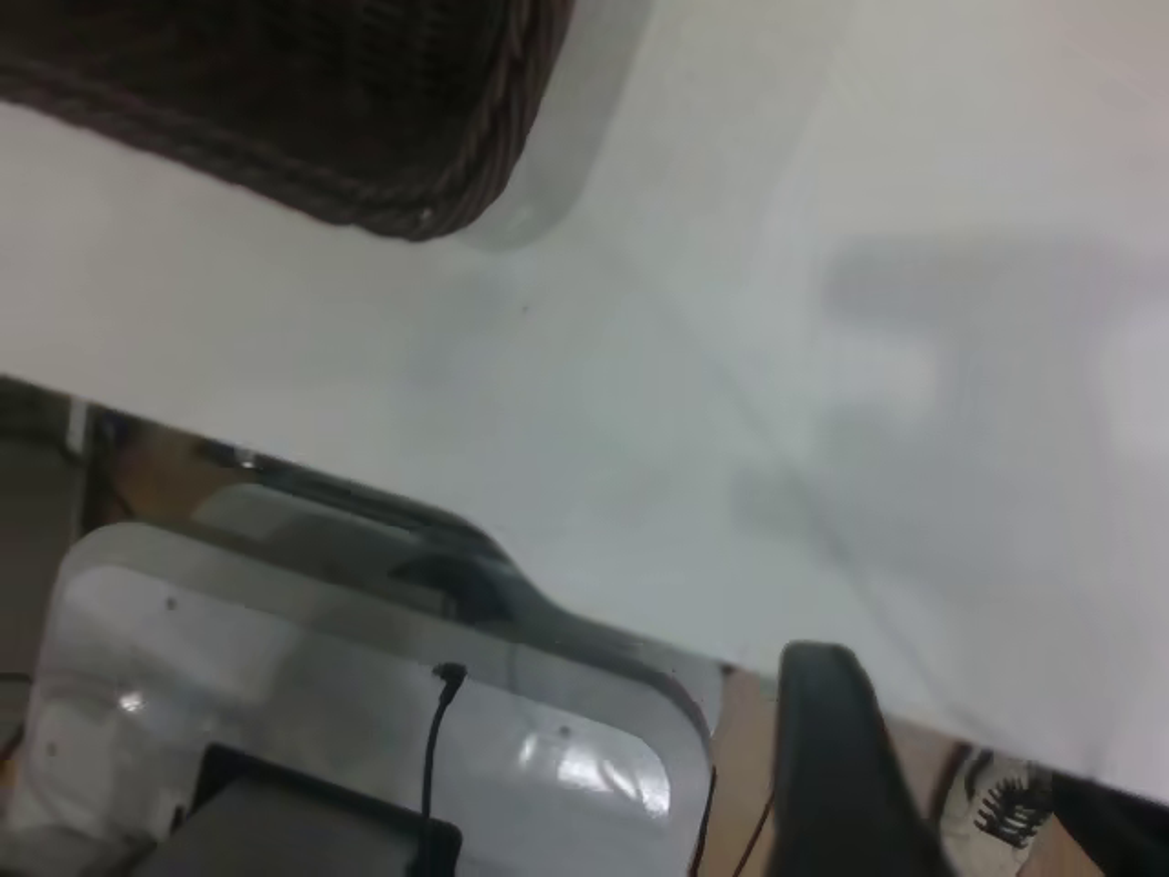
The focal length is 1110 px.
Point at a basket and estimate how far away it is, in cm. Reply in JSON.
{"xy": [331, 108], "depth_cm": 37.8}
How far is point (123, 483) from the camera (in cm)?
139.1
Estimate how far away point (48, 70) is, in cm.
32.8
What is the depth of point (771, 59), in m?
0.38
